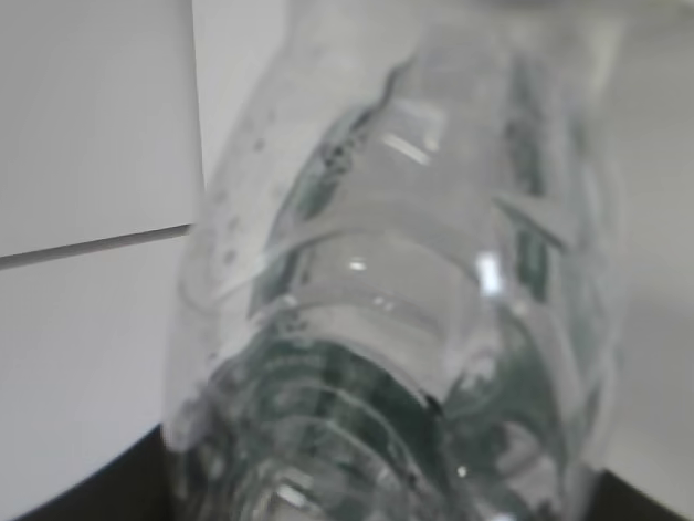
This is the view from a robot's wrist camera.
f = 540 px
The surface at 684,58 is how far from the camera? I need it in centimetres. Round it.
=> Around 17 centimetres
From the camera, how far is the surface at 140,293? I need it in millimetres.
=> Around 405 millimetres
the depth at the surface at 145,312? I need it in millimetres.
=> Around 412 millimetres
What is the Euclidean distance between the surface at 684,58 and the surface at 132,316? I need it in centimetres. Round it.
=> Around 37 centimetres
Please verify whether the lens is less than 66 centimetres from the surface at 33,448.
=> Yep
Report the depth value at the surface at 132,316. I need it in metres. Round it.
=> Around 0.41 metres
